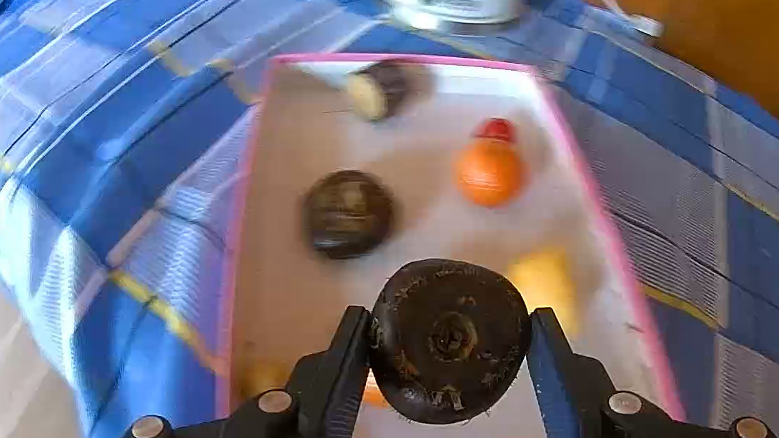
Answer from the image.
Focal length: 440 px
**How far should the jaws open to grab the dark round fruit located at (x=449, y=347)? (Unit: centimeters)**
About 4.0 cm, judging by the image.

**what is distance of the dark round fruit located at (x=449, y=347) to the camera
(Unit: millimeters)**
101 mm from the camera.

